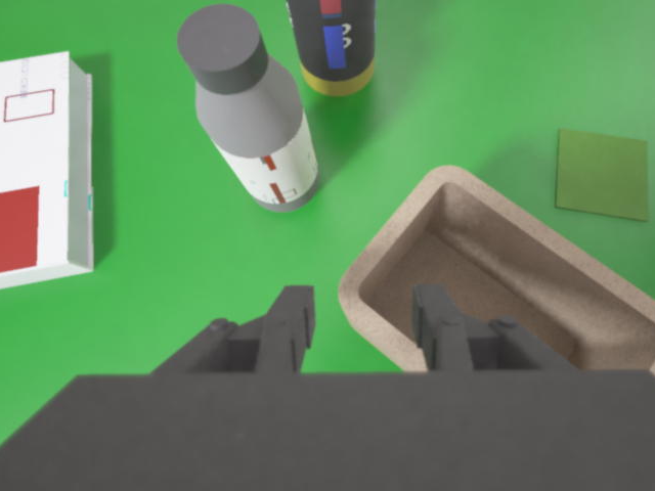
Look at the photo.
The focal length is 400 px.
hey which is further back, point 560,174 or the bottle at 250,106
point 560,174
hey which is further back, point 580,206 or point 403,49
point 403,49
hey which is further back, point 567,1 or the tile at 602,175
point 567,1
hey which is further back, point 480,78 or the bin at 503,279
point 480,78
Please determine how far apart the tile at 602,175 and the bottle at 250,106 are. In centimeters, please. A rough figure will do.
approximately 22 centimeters
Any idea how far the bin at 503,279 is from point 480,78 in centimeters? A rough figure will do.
approximately 14 centimeters
